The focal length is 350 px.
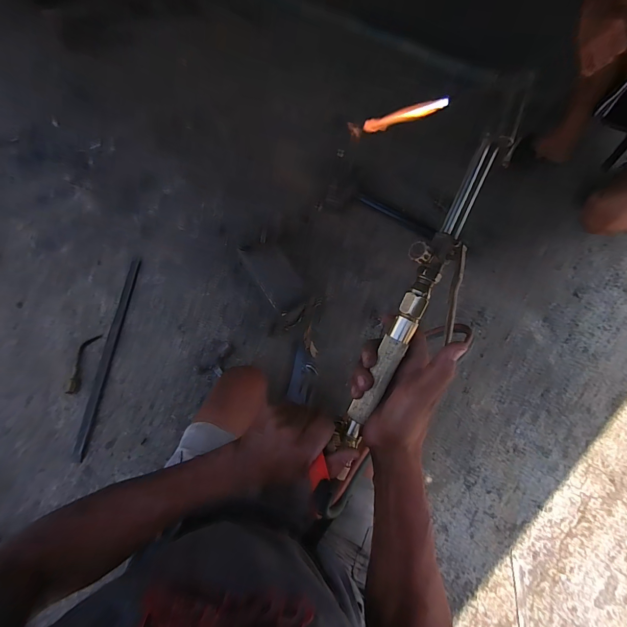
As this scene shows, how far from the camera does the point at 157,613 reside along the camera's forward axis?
24.7 centimetres

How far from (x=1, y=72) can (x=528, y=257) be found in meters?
1.735

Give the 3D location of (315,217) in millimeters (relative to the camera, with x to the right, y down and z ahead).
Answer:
(7, -284, 1021)

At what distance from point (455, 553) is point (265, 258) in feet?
2.676

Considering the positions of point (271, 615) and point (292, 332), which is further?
point (292, 332)

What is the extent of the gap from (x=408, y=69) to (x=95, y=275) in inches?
54.18

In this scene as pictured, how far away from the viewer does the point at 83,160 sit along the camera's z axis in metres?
1.070

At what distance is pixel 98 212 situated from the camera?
3.295ft

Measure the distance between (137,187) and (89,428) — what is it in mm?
689

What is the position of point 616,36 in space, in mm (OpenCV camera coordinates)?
(550, -503, 628)

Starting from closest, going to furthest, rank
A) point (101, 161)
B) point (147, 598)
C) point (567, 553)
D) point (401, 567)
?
point (147, 598)
point (401, 567)
point (567, 553)
point (101, 161)

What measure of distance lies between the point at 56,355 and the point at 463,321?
3.530 ft

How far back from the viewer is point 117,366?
34.45 inches

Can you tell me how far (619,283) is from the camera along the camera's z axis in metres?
0.985

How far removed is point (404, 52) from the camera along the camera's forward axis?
1381mm

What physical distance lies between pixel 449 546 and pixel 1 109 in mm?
1781

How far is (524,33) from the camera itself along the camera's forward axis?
1399 mm

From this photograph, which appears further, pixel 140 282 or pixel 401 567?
pixel 140 282

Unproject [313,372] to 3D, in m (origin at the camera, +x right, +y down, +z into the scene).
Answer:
(-0.001, 0.150, 0.881)

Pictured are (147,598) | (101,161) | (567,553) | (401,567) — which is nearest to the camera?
(147,598)

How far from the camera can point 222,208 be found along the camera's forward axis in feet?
3.398

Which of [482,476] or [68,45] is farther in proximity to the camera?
[68,45]

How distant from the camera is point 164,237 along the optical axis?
0.974 metres
